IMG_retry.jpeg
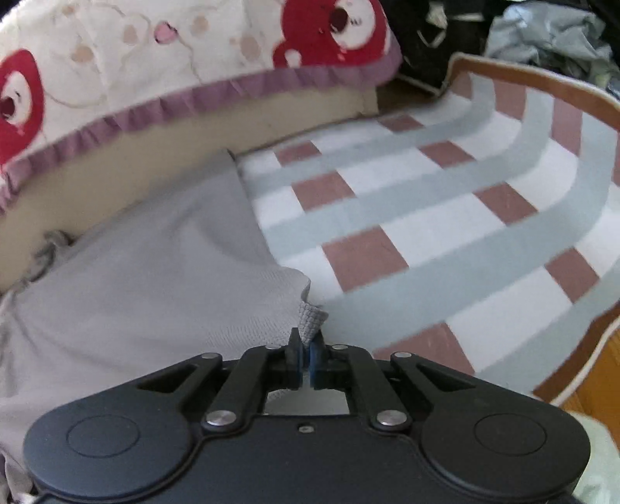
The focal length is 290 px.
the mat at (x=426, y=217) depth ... 30 cm
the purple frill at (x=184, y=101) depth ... 37 cm
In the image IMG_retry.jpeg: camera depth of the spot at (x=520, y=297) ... 21 cm
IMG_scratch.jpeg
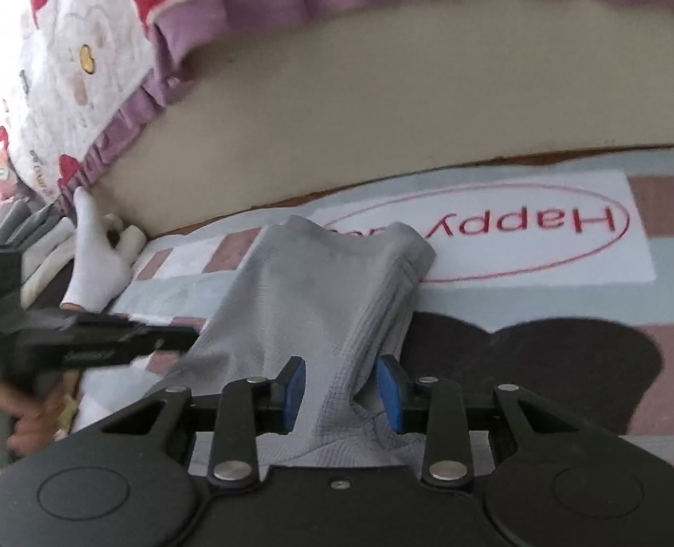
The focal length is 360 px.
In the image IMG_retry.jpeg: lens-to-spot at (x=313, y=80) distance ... 41 cm
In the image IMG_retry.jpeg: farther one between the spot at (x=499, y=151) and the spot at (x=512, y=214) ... The spot at (x=499, y=151)
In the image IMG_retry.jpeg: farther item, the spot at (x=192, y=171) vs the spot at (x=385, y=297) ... The spot at (x=192, y=171)
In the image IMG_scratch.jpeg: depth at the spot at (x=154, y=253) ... 57 cm
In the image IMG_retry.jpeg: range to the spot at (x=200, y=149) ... 47 cm
